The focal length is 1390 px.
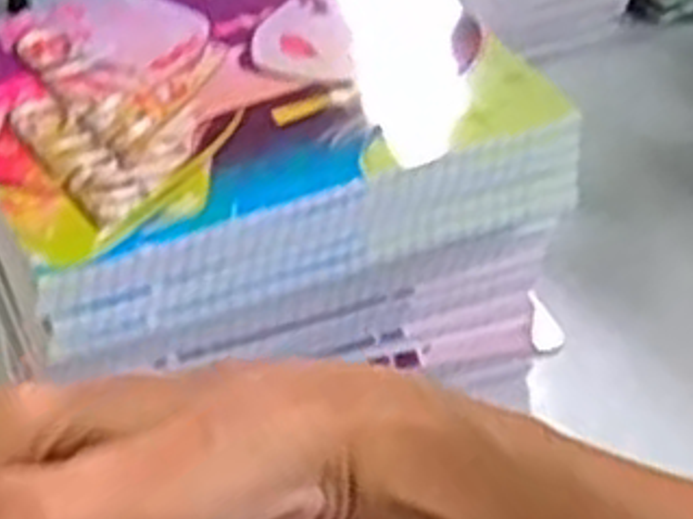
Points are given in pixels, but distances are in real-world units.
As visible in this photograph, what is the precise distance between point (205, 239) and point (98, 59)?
4.13 inches

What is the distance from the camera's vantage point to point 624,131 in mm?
746

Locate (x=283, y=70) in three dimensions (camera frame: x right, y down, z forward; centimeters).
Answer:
(-2.3, -6.8, 50.8)

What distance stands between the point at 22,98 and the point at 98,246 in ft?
0.280

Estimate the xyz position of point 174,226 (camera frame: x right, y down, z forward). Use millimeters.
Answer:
(-55, -10, 446)

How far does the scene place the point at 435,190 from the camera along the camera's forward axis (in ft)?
1.591

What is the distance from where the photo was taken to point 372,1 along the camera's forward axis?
20.92 inches

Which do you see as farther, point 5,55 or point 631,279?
point 631,279

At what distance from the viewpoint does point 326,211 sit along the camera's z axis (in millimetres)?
466

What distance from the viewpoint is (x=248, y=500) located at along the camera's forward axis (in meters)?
0.311

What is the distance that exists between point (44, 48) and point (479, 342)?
0.198 metres

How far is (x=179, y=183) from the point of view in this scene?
1.509 ft

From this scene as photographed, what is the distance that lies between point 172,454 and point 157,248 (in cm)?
15.4

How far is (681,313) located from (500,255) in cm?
14.9

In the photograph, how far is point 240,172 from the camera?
46.8 centimetres

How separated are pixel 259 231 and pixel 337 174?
33 mm

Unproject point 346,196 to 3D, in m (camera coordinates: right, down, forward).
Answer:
(-0.001, -0.021, 0.467)

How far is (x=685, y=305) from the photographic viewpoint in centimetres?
65.6

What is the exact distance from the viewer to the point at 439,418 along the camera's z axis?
0.335 metres
